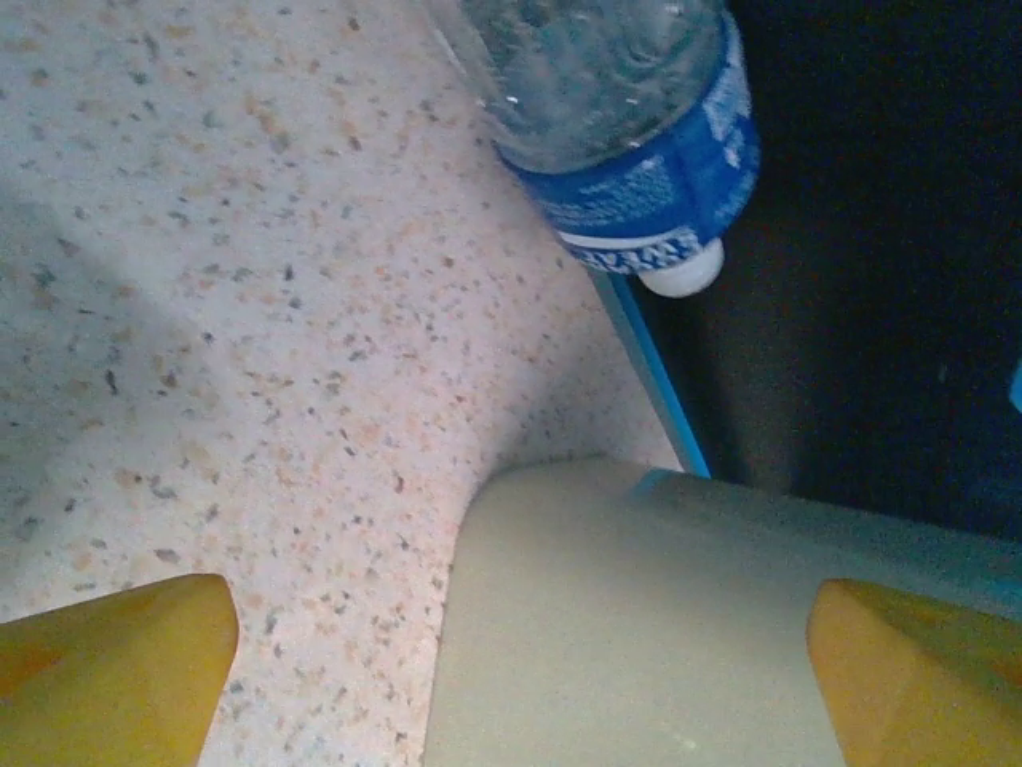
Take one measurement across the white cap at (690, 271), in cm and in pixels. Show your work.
True size ≈ 2.6 cm
Opposite edges: (650, 290), (722, 258)
Size in pixels = √((722 − 650)² + (290 − 258)²) = 79 px
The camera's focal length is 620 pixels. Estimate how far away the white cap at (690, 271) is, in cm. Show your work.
Distance = focal length × true size / size in pixels = 620 × 2.6 / 79 = 20.4 cm
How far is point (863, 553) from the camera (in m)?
0.15
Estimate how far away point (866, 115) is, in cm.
17.7
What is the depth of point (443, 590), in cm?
19.1
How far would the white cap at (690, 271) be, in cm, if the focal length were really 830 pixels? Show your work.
Distance = focal length × true size / size in pixels = 830 × 2.6 / 79 = 27.3 cm
